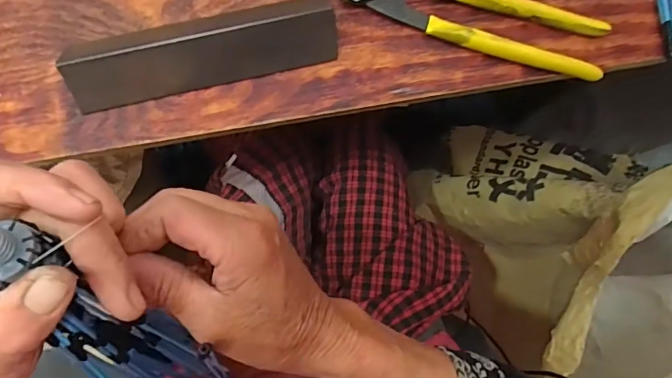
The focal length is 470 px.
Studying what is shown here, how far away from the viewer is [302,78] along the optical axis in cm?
35.0

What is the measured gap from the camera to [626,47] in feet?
1.212

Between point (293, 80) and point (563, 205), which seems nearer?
point (293, 80)

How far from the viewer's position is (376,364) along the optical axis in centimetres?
25.3

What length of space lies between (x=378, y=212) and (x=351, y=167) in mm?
68

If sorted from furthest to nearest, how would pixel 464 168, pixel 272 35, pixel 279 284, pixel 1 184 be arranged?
pixel 464 168
pixel 272 35
pixel 279 284
pixel 1 184

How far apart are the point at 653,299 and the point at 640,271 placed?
0.326 ft

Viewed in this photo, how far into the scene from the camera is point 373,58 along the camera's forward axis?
355 mm

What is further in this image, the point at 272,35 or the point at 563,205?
the point at 563,205

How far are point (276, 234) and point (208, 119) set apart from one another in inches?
5.57

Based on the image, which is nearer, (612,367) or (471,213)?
(612,367)

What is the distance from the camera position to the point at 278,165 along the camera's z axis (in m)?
0.566

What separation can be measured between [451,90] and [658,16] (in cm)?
18.2

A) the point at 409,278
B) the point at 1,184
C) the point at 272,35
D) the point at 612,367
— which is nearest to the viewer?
the point at 1,184

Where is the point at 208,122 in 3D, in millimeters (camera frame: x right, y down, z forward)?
(-94, -49, 342)

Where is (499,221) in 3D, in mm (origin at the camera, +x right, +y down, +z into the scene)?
(240, 48, 682)

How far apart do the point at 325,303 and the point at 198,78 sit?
194 millimetres

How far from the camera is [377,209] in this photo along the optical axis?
1.821 feet

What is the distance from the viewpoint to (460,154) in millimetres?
874

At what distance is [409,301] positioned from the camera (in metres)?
0.500

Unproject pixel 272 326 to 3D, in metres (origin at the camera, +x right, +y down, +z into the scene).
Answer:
(-0.032, 0.068, 0.231)

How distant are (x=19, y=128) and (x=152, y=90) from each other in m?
0.100

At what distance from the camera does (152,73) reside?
1.084ft
